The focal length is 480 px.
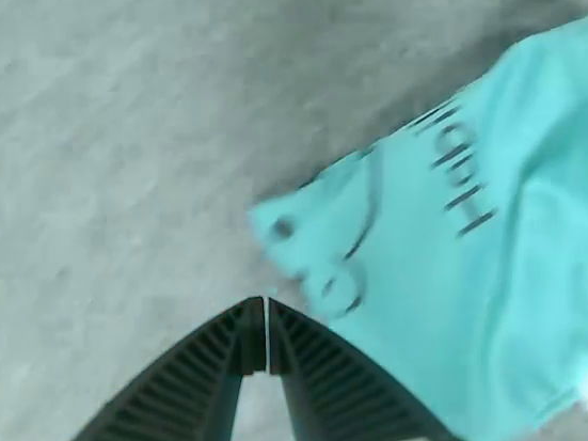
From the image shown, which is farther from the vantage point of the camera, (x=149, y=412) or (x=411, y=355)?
(x=411, y=355)

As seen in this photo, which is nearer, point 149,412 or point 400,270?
point 149,412

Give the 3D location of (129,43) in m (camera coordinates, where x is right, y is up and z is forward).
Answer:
(-0.078, 0.084, 0.230)

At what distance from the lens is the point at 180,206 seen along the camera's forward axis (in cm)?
23.5

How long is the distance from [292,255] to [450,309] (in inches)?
2.99

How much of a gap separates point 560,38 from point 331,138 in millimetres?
103

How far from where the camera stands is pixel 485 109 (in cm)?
20.9

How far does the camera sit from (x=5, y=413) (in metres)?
0.250

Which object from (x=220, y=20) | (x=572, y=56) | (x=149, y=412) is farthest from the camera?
(x=220, y=20)

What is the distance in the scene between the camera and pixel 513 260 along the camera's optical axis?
21.4 cm

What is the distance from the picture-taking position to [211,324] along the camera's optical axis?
117mm

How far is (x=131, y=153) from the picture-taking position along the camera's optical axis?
0.235m

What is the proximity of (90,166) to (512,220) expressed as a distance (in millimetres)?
199

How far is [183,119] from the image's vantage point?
0.232m

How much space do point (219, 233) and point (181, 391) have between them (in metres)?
0.144

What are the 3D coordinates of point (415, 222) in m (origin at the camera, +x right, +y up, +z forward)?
(0.055, -0.001, 0.218)

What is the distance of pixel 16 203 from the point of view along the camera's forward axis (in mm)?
241

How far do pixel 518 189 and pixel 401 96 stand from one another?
66mm

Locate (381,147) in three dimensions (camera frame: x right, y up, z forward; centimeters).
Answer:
(3.9, 3.3, 21.7)

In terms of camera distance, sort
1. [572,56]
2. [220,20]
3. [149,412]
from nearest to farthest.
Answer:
1. [149,412]
2. [572,56]
3. [220,20]

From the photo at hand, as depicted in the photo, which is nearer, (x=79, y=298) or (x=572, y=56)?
(x=572, y=56)

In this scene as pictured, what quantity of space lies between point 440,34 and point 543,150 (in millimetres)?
69

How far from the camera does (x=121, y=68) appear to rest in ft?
0.759
